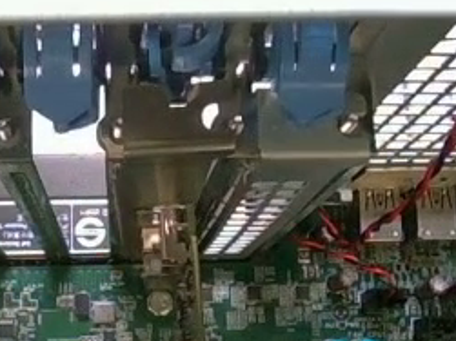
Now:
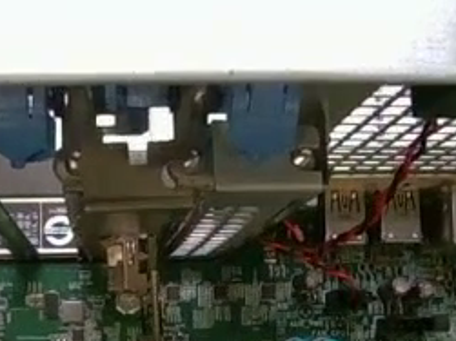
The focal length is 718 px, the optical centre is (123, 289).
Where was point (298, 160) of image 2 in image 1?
[345, 127]
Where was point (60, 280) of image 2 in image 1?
[91, 281]
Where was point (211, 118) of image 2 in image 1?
[255, 87]
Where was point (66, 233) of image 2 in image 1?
[97, 234]
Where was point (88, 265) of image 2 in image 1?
[119, 266]
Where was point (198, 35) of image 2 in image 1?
out of view
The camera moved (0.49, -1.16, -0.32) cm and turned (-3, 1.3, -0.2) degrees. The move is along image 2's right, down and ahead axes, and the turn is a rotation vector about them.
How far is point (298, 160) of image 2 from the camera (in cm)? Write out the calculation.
Same point in image 1: (345, 127)
Lens distortion: small
Without the rotation = (345, 127) rotated by (3, -1.3, 0.2) degrees = (331, 89)
Shift in y = 89 - 160 = -71 px
Pixels from centre = 89 - 289 = -200 px
Depth = (focal length · move down - pixels from centre · move ahead) / shift = (718 · (-1.16) - (-200) · (-0.32)) / (-71) = (-832.88 - 64) / (-71) = -896.88 / (-71) = 12.6 cm
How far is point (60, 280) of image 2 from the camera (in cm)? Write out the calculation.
Same point in image 1: (91, 281)
Lens distortion: small
Without the rotation = (91, 281) rotated by (3, -1.3, 0.2) degrees = (75, 243)
Shift in y = 243 - 280 = -37 px
Pixels from centre = 243 - 289 = -46 px
Depth = (focal length · move down - pixels from centre · move ahead) / shift = (718 · (-1.16) - (-46) · (-0.32)) / (-37) = (-832.88 - 14.72) / (-37) = -847.6 / (-37) = 22.9 cm
